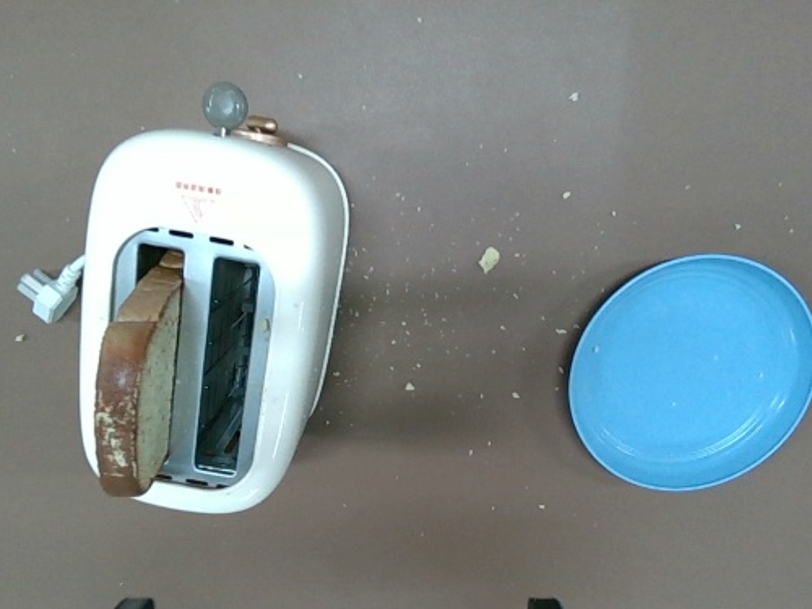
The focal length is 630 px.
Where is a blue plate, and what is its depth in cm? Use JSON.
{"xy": [694, 374], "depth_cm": 51.8}
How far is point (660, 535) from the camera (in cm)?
56.9
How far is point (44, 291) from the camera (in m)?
0.481
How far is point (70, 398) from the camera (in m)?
0.536
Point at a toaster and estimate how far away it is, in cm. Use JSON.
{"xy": [250, 208], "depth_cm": 32.7}
